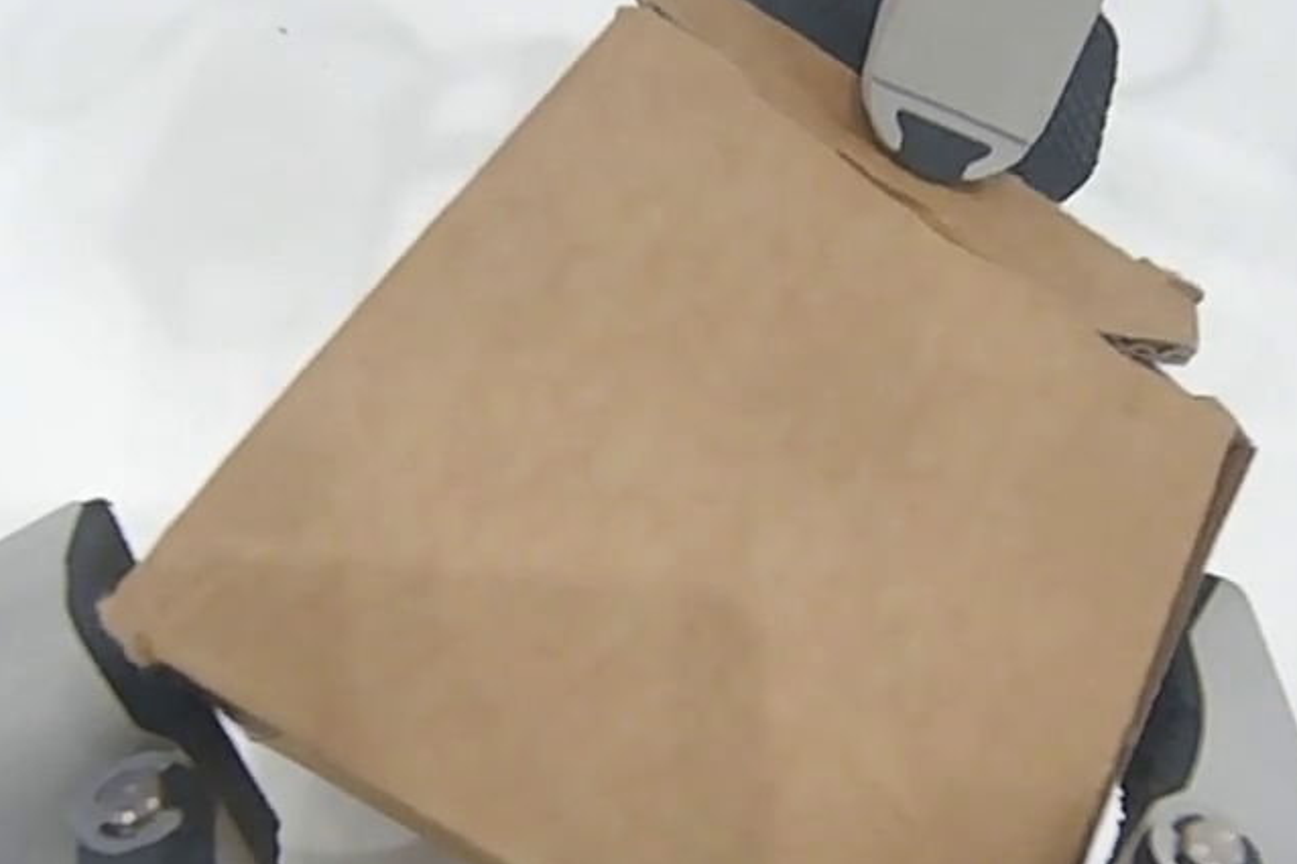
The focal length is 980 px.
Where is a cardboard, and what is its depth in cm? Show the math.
Location: (736, 527)
Edge pixels: (379, 285), (1117, 762)
Apparent size = sqrt((1117 - 379)^2 + (762 - 285)^2) = 879 px
Real size: about 8.8 cm
Depth = focal length * real size / apparent size = 980 * 8.8 / 879 = 9.8 cm
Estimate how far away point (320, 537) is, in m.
0.088
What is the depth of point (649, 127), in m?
0.110
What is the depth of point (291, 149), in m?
0.180
